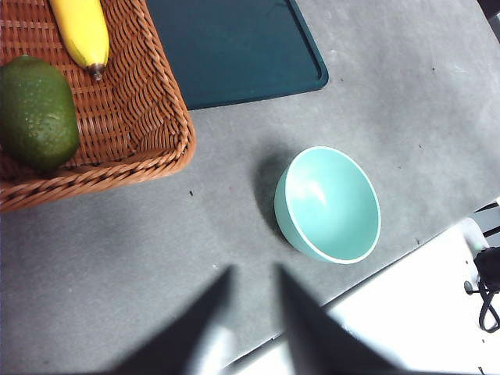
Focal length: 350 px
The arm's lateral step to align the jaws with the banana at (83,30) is 0.14 metres left.
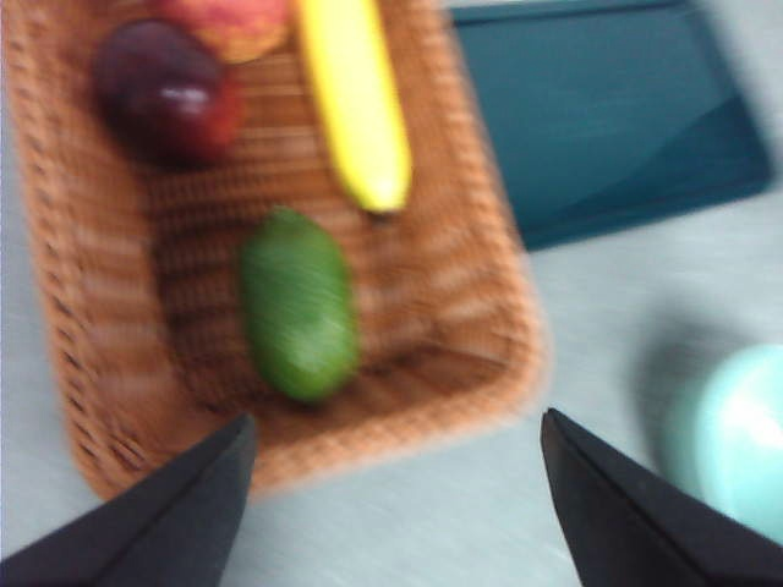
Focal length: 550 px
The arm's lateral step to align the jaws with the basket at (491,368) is 0.04 metres right.
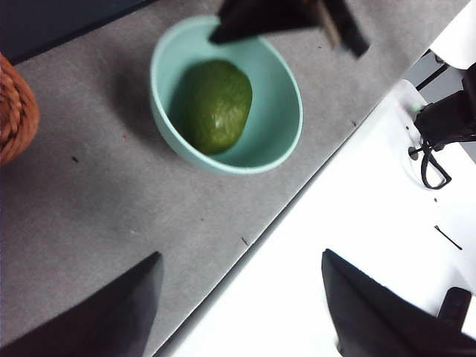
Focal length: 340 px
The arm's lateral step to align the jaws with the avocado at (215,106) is 0.02 metres left.
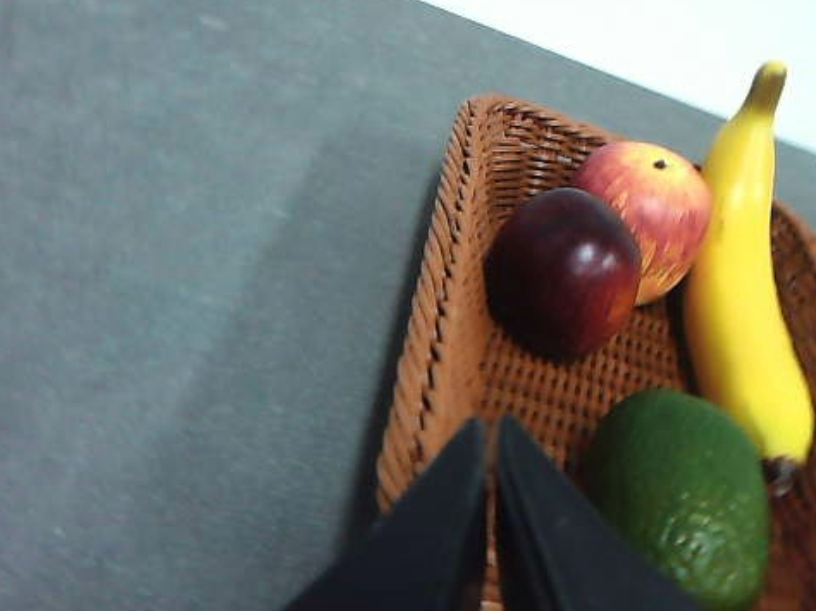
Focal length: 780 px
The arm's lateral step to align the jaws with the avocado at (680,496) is 0.05 metres right.
